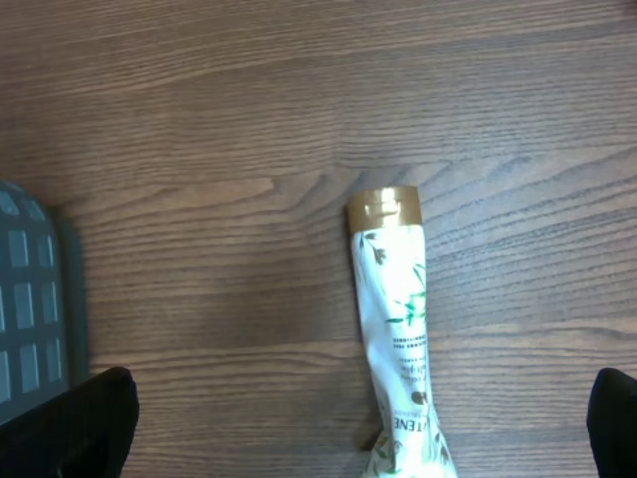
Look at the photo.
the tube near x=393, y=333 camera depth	258 millimetres
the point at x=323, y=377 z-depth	311 millimetres
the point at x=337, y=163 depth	320 millimetres
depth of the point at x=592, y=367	283 millimetres
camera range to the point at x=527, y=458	285 millimetres
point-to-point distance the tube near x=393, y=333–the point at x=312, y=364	81 millimetres
